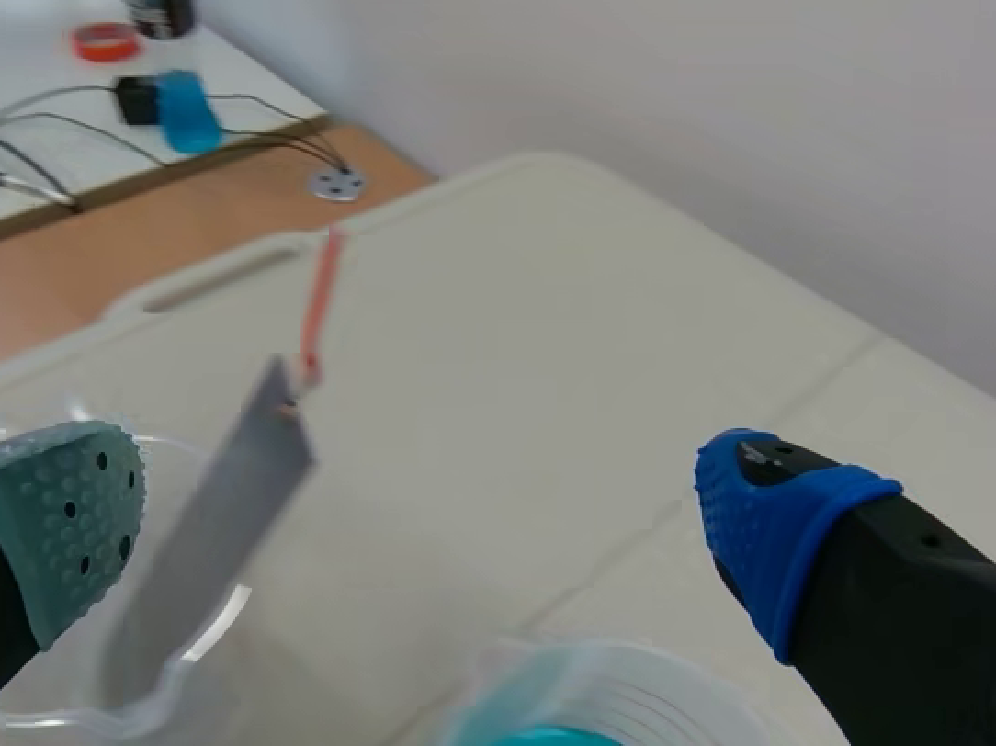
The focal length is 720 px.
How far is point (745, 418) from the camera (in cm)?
37.2
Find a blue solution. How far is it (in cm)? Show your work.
Location: (188, 120)
Opposite edges: (160, 122), (208, 104)
Size in pixels = √((208 − 160)² + (122 − 104)²) = 51 px
Real size ≈ 6.1 cm
Depth = focal length × real size / size in pixels = 720 × 6.1 / 51 = 86.1 cm
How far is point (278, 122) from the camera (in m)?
0.92
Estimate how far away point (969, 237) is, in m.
0.48
